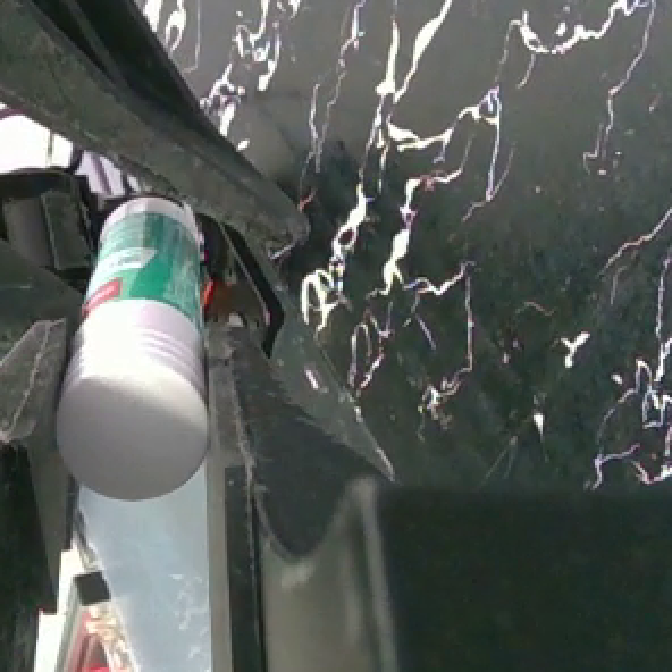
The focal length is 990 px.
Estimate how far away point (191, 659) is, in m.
0.721
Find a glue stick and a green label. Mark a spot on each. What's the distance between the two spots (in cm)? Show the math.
Glue stick: at (132, 423), depth ≈ 12.3 cm
Green label: at (146, 264), depth ≈ 15.7 cm
Gap in the image plane ≈ 1.8 cm
Depth gap = 15.7 - 12.3 = 3.4 cm
Straight-line distance = √(gap in the image plane² + depth gap²) = √(1.8² + 3.4²) = 3.8 cm
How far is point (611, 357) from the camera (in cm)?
31.4
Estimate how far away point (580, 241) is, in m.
0.322
